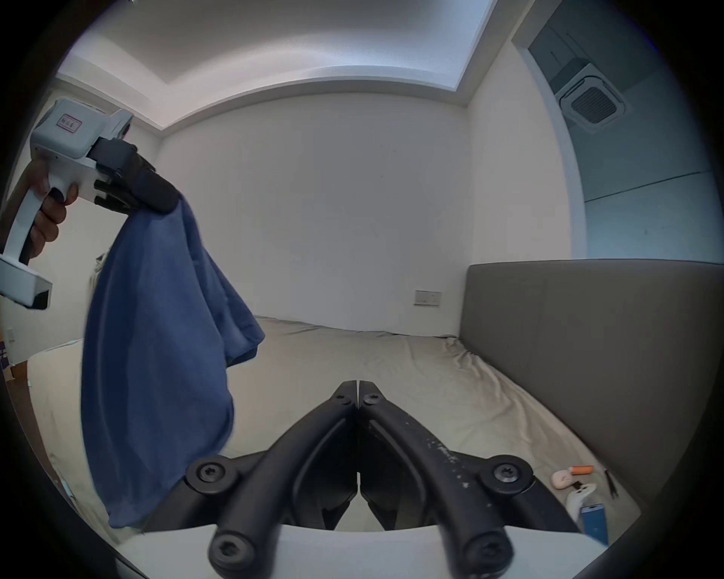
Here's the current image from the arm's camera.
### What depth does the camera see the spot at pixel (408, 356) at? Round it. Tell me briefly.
It's about 1.0 meters away.

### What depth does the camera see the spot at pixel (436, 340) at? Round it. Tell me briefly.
Maybe 1.3 meters.

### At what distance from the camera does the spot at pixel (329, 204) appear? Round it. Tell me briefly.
Maybe 1.3 meters.

